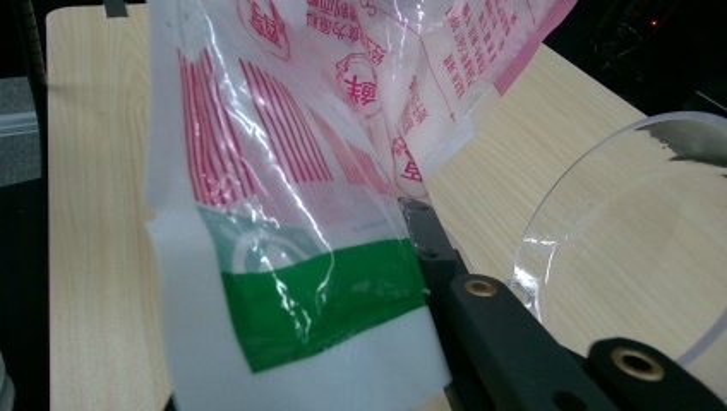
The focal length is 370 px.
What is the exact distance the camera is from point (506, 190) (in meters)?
0.32

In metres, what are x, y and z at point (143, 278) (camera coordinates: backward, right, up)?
(-0.226, -0.134, -0.045)

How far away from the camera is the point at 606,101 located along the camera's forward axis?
45.5 cm

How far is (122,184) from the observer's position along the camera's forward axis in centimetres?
27.0

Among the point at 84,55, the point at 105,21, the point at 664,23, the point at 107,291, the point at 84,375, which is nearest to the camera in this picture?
the point at 84,375

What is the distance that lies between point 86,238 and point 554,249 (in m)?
0.27

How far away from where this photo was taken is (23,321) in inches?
11.57

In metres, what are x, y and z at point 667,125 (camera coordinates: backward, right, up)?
(-0.099, 0.082, 0.021)

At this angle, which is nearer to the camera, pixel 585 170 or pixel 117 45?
pixel 585 170

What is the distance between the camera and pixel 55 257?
0.23 metres

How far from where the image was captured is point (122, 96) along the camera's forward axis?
0.33m

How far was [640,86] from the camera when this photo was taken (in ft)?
5.46

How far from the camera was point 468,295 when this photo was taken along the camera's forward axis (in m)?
0.07

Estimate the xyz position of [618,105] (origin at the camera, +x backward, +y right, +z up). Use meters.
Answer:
(-0.456, 0.315, 0.123)

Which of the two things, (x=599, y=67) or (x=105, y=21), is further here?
(x=599, y=67)

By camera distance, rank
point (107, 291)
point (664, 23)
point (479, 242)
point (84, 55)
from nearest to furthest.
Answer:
1. point (107, 291)
2. point (479, 242)
3. point (84, 55)
4. point (664, 23)

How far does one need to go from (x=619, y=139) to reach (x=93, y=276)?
272mm

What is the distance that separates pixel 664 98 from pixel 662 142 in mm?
1770

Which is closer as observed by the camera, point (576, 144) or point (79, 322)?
point (79, 322)

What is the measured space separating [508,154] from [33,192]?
1.530 ft

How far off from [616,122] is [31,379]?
603 millimetres

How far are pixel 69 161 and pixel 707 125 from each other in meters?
0.36

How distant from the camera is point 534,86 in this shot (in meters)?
0.45
